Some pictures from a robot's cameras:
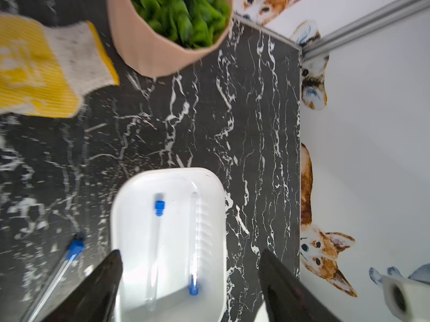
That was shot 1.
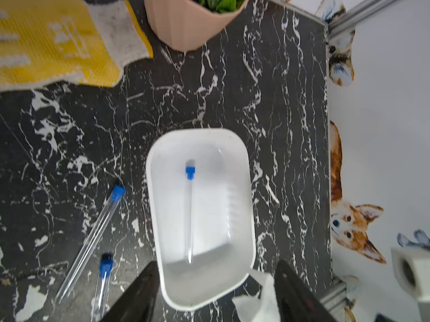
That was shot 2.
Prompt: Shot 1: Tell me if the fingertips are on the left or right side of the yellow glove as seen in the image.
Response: Right

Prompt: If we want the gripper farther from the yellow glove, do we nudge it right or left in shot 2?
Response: Right

